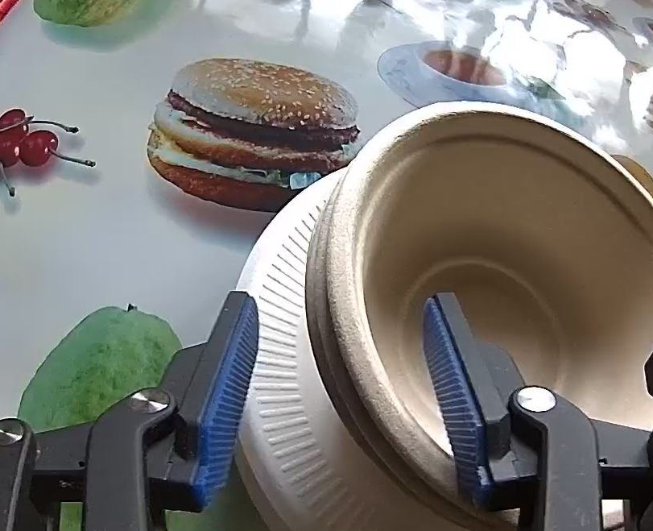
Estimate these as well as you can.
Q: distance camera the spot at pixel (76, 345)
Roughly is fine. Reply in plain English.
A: It's about 161 mm away.
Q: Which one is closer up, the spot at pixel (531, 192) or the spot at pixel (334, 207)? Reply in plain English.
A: The spot at pixel (334, 207) is nearer the lens.
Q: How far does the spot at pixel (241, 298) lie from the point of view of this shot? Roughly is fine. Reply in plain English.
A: The depth is 119 mm.
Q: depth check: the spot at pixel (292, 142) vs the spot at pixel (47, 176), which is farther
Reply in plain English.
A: Probably the spot at pixel (292, 142).
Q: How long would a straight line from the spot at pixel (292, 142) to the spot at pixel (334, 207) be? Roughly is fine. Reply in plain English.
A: I'd say 108 mm.
